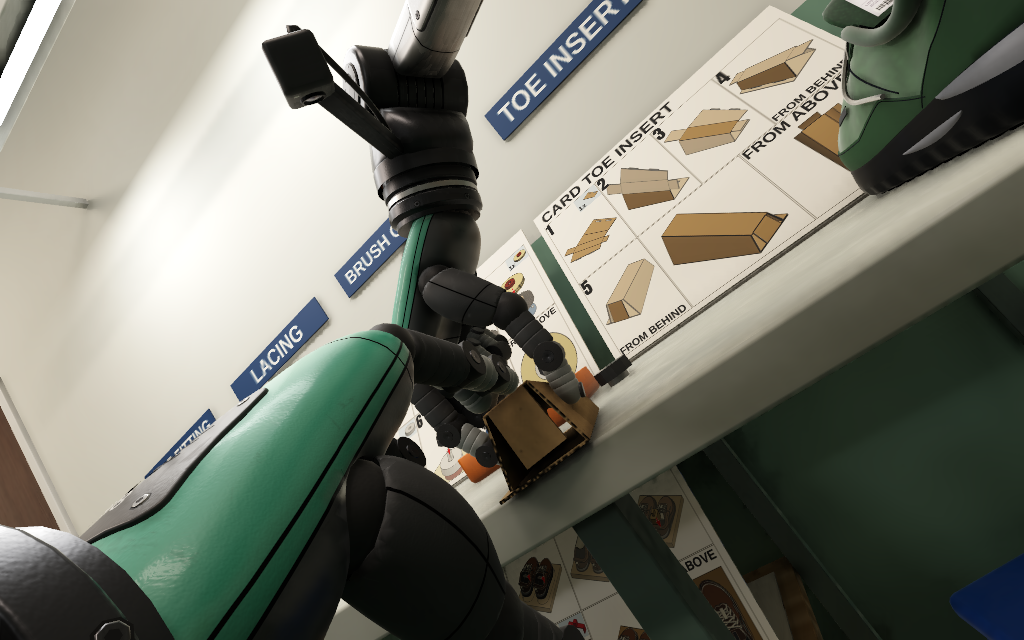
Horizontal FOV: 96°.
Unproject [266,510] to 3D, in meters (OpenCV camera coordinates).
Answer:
(-0.039, 0.030, 0.073)

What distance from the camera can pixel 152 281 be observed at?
46.12 inches

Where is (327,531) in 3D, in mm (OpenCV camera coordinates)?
(-32, 36, 79)

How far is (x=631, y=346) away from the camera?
563mm

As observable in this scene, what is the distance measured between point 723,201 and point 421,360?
51.8 centimetres

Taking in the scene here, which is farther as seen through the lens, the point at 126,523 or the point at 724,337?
the point at 724,337

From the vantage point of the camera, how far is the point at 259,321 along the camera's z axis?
3.432 ft

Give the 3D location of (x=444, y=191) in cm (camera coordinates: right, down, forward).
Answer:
(-3.9, -7.5, 26.8)

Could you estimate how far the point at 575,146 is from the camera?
758 millimetres

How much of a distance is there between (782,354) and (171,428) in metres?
1.426

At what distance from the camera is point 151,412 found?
1212 mm

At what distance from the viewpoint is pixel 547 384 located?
261mm

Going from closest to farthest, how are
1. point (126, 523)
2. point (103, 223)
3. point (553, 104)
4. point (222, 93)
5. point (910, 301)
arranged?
point (126, 523)
point (910, 301)
point (553, 104)
point (222, 93)
point (103, 223)

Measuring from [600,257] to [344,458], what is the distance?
0.581 meters

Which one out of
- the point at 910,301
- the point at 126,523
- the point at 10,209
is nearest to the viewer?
the point at 126,523

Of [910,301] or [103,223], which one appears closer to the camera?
[910,301]

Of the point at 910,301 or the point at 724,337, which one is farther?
the point at 724,337

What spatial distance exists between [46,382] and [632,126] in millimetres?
1785

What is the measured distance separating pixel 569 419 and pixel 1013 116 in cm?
25.8

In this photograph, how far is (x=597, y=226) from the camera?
0.660m

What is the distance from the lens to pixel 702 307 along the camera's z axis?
52.6 cm

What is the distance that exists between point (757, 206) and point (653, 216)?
0.124 m

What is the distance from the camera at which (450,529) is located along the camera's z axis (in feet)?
0.313
